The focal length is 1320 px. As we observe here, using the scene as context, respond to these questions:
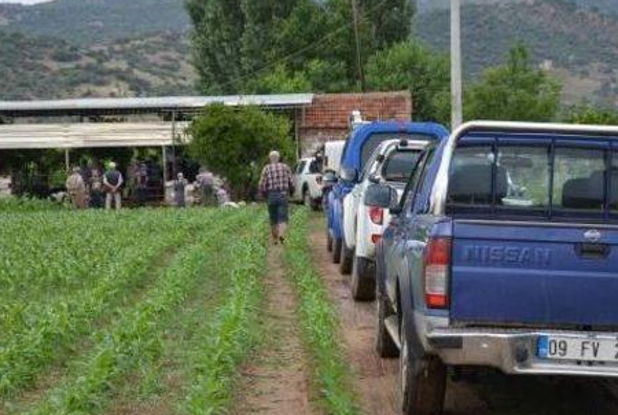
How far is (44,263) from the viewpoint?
2005cm

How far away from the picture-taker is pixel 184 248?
75.3ft

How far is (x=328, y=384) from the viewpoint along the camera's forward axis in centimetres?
1000

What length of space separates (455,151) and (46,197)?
1543 inches

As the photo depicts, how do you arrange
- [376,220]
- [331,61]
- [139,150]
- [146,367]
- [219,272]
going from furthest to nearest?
1. [331,61]
2. [139,150]
3. [219,272]
4. [376,220]
5. [146,367]

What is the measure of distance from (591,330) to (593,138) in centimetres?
212

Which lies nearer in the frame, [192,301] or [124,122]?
[192,301]

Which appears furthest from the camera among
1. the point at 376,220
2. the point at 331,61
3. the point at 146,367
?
the point at 331,61

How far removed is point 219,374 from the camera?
10.4 metres

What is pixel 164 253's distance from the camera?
22519mm

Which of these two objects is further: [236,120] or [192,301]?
[236,120]

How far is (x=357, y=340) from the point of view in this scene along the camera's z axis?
13348mm

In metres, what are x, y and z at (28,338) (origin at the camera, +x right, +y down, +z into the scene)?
(-2.50, 1.17, 11.85)

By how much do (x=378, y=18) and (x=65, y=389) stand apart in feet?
162

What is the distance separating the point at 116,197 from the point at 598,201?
100.0 ft

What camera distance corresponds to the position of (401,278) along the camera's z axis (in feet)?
32.8

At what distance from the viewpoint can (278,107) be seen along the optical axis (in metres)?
49.7

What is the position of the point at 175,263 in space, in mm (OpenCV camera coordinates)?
(-1994, 828, 19744)

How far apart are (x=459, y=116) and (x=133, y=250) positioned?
576 inches

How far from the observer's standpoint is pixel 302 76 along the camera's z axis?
59.4 m

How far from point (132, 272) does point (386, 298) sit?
745 cm

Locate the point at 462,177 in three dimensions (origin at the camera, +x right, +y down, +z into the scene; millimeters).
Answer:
(1177, -227, 10133)
